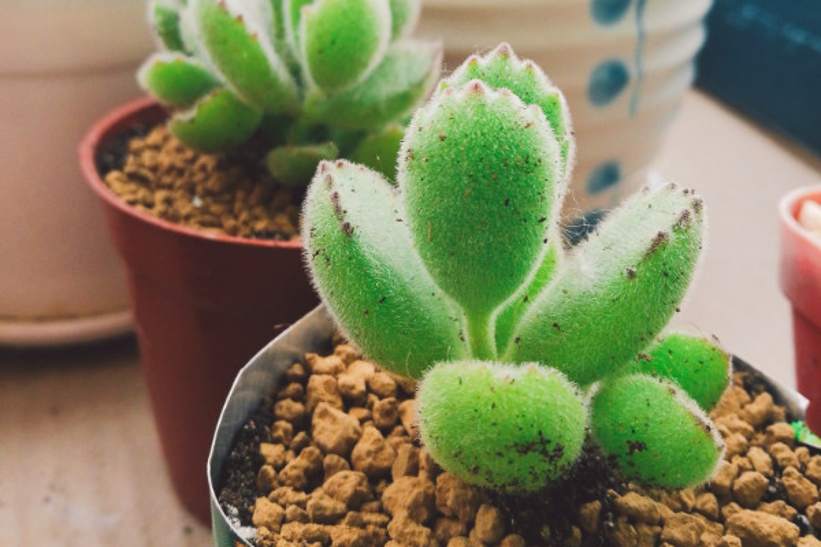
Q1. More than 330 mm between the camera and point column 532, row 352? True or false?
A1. False

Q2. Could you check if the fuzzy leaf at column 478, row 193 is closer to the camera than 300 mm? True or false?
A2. True

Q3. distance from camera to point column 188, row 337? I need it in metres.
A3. 0.277

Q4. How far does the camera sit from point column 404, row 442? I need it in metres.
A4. 0.220

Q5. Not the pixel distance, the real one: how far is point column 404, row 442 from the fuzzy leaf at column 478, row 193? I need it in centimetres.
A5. 4.9

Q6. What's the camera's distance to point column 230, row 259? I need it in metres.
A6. 0.260

